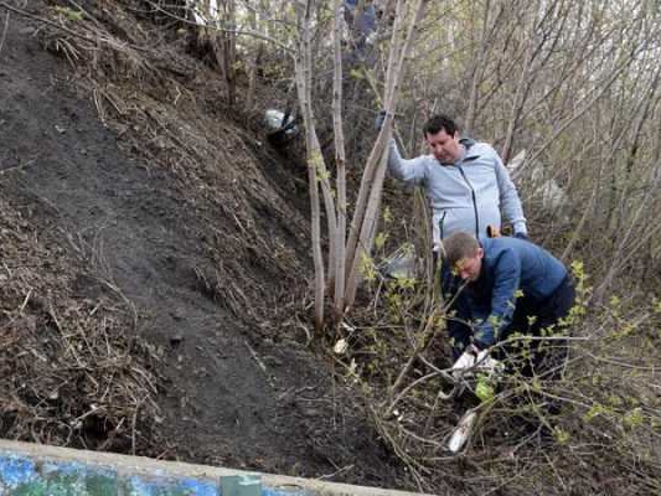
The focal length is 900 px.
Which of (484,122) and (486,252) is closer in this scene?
(486,252)

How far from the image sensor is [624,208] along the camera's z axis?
822cm

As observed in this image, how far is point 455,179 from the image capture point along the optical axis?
222 inches

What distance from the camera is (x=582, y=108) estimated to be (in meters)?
7.21

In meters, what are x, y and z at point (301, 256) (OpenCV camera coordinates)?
(-0.20, 0.06, 6.35)

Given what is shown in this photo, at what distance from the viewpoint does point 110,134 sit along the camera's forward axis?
5.62 m

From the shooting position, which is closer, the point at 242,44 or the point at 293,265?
the point at 293,265

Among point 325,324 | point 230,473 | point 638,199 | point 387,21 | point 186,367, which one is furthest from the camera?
point 638,199

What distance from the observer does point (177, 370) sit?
4.23 meters

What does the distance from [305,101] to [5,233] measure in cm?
174

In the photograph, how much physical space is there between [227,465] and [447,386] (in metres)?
1.93

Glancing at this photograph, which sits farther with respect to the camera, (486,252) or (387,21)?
(387,21)

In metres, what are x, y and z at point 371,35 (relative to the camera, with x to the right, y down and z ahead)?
(0.28, -1.46, 6.16)

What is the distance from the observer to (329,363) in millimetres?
5121

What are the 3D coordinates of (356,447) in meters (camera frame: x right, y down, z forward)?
(0.13, 1.00, 4.50)

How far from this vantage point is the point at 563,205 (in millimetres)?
8084

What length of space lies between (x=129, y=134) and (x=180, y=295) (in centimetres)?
145

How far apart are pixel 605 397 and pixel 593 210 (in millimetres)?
3354

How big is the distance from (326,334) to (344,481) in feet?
4.10

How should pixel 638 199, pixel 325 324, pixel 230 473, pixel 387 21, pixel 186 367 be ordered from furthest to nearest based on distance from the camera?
pixel 638 199, pixel 387 21, pixel 325 324, pixel 186 367, pixel 230 473

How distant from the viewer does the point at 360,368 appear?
530 cm

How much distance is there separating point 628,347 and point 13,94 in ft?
15.2

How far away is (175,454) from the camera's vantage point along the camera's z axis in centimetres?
373
